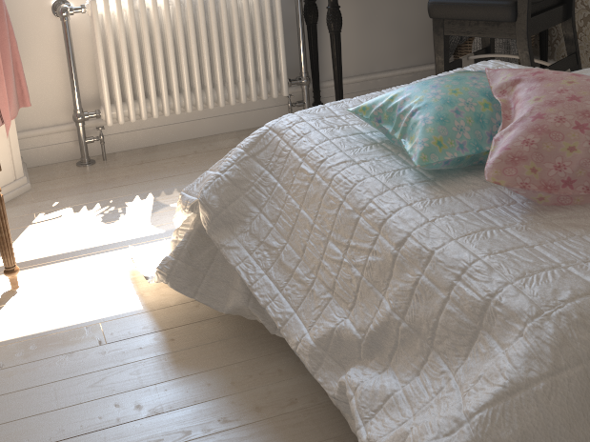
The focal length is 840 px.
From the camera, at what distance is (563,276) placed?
1.18m

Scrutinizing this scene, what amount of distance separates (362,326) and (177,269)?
72cm

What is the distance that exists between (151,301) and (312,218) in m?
0.74

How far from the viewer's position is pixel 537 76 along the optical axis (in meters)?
1.55

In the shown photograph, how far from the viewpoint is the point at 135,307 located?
2.27m

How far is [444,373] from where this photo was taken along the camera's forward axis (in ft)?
4.11

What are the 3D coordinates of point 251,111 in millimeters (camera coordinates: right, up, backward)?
(-193, 480, -3700)

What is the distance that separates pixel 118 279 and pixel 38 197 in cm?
84

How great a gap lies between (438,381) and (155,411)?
793 millimetres

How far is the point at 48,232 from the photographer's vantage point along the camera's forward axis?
2.78m

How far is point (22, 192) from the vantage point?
315 cm

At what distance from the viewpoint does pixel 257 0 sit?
338 cm

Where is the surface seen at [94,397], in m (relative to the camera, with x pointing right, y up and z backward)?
(-0.44, -0.38, -1.91)

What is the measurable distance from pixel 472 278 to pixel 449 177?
369 mm

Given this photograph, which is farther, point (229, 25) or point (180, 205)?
point (229, 25)

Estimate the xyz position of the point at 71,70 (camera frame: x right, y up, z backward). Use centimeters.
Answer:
(-89, 59, -327)

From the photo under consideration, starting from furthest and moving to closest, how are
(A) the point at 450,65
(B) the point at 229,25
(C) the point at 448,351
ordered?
(B) the point at 229,25 → (A) the point at 450,65 → (C) the point at 448,351

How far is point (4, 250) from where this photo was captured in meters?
2.37

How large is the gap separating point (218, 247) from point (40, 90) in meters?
1.76

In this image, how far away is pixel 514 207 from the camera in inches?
56.4

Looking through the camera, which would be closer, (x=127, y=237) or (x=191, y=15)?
(x=127, y=237)

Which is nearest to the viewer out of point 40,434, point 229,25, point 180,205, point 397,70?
point 40,434

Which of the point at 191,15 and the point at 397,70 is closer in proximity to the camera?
the point at 191,15
